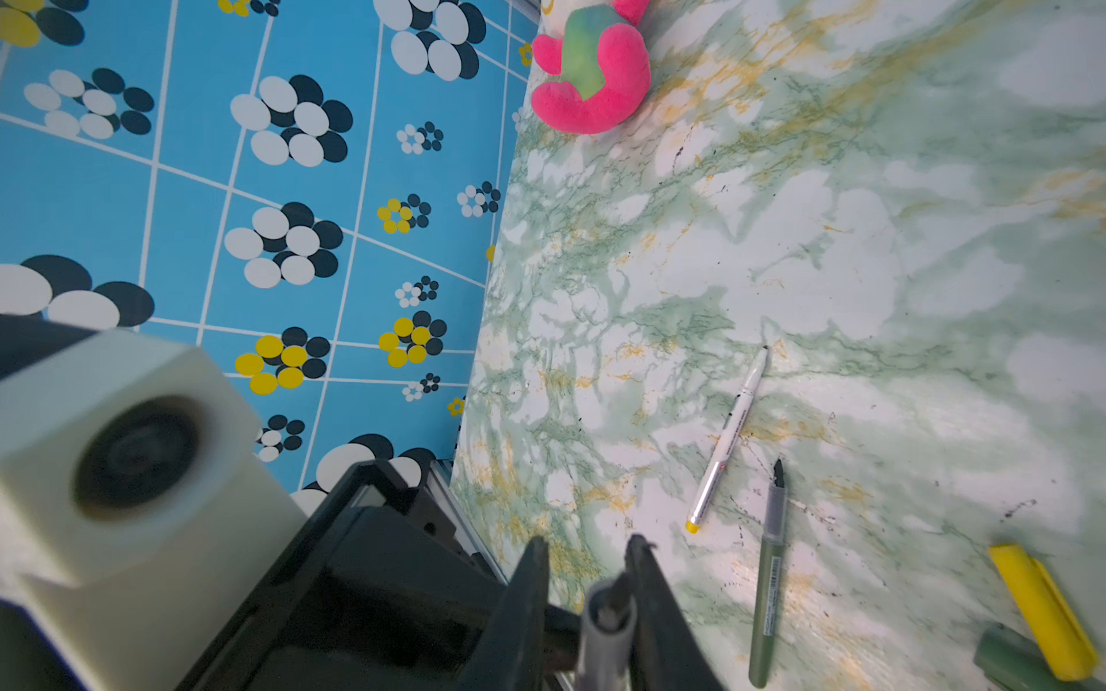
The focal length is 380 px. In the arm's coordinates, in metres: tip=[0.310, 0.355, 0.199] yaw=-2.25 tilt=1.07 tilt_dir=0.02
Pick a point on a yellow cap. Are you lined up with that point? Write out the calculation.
Yellow cap: pixel (1038, 608)
Going straight down, the gripper lands at: (837, 494)
Gap right in the image ≈ 0.068 m
Gap up in the image ≈ -0.033 m
Image right, in the arm's axes = (cos(yaw), sin(yaw)) = (cos(-2.25), sin(-2.25)) = (-0.628, -0.778)
Image up, in the arm's axes = (-sin(yaw), cos(yaw)) = (0.778, -0.628)
Move = gap right × image right + gap up × image up = 0.068 × (-0.628, -0.778) + (-0.033) × (0.778, -0.628) = (-0.068, -0.032) m
New position = tip + move = (0.310, 0.355) + (-0.068, -0.032) = (0.242, 0.323) m
Distance to move = √((-0.068)² + (-0.032)²) = 0.075 m
Lined up (within 0.02 m)? 0.075 ≥ 0.02, so no
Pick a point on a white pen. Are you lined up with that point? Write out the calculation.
White pen: pixel (727, 439)
Going straight down, the gripper lands at: (837, 494)
Gap right in the image ≈ -0.055 m
Gap up in the image ≈ 0.029 m
Image right, in the arm's axes = (cos(yaw), sin(yaw)) = (cos(-2.25), sin(-2.25)) = (-0.628, -0.778)
Image up, in the arm's axes = (-sin(yaw), cos(yaw)) = (0.778, -0.628)
Move = gap right × image right + gap up × image up = -0.055 × (-0.628, -0.778) + 0.029 × (0.778, -0.628) = (0.057, 0.025) m
New position = tip + move = (0.310, 0.355) + (0.057, 0.025) = (0.367, 0.380) m
Distance to move = √(0.057² + 0.025²) = 0.062 m
Lined up (within 0.02 m)? 0.062 ≥ 0.02, so no
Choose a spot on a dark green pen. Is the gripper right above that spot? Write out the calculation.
Dark green pen: pixel (768, 586)
Going straight down, the gripper lands at: (837, 494)
Gap right in the image ≈ -0.040 m
Gap up in the image ≈ -0.049 m
Image right, in the arm's axes = (cos(yaw), sin(yaw)) = (cos(-2.25), sin(-2.25)) = (-0.628, -0.778)
Image up, in the arm's axes = (-sin(yaw), cos(yaw)) = (0.778, -0.628)
Move = gap right × image right + gap up × image up = -0.040 × (-0.628, -0.778) + (-0.049) × (0.778, -0.628) = (-0.013, 0.062) m
New position = tip + move = (0.310, 0.355) + (-0.013, 0.062) = (0.297, 0.417) m
Distance to move = √((-0.013)² + 0.062²) = 0.063 m
Lined up (within 0.02 m)? 0.063 ≥ 0.02, so no
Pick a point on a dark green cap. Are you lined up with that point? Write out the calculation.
Dark green cap: pixel (1011, 664)
Going straight down, the gripper lands at: (837, 494)
Gap right in the image ≈ 0.056 m
Gap up in the image ≈ -0.055 m
Image right, in the arm's axes = (cos(yaw), sin(yaw)) = (cos(-2.25), sin(-2.25)) = (-0.628, -0.778)
Image up, in the arm's axes = (-sin(yaw), cos(yaw)) = (0.778, -0.628)
Move = gap right × image right + gap up × image up = 0.056 × (-0.628, -0.778) + (-0.055) × (0.778, -0.628) = (-0.078, -0.009) m
New position = tip + move = (0.310, 0.355) + (-0.078, -0.009) = (0.232, 0.346) m
Distance to move = √((-0.078)² + (-0.009)²) = 0.079 m
Lined up (within 0.02 m)? 0.079 ≥ 0.02, so no
